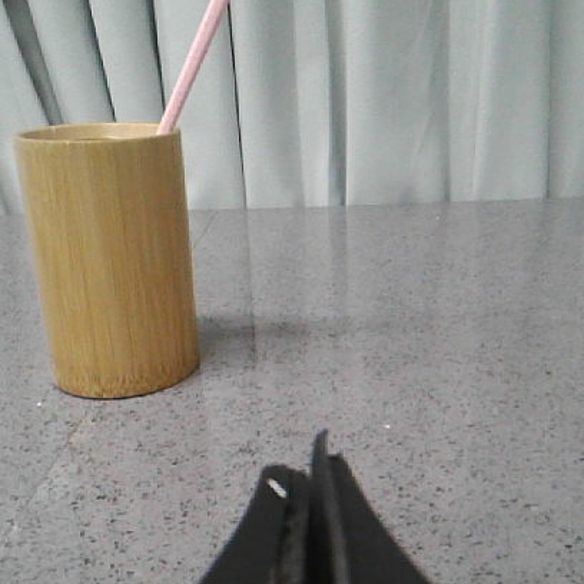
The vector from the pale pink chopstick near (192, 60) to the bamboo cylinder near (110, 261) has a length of 0.104 meters.
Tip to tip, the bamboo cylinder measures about 0.151 meters.
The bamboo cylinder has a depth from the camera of 0.340 meters.
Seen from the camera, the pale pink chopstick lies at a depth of 0.342 meters.
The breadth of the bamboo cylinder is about 0.077 meters.
